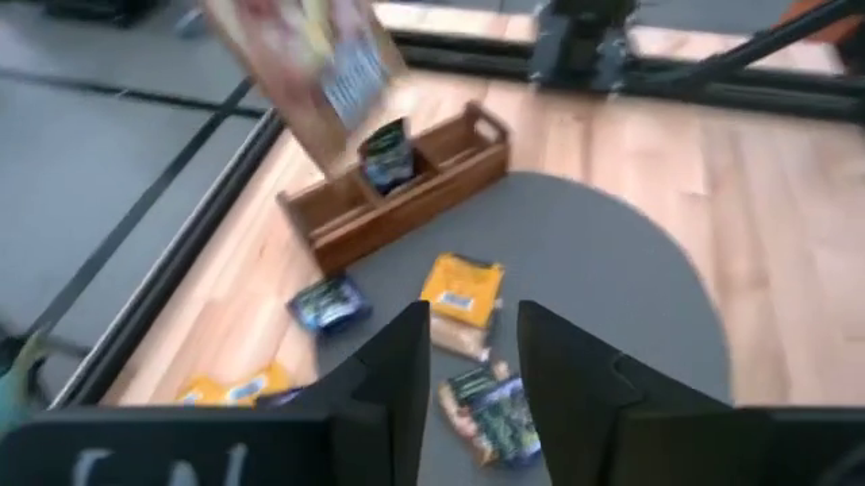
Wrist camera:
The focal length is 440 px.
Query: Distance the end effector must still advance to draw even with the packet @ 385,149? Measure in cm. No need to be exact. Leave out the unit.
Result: 36
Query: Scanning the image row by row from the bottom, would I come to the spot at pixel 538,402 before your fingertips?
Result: yes
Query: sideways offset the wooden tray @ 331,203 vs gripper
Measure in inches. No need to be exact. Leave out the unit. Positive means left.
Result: 5
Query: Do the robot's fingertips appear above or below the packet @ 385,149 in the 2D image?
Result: below
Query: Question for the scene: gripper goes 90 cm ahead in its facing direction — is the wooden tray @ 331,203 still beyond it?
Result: no
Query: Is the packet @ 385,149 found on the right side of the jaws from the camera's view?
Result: no
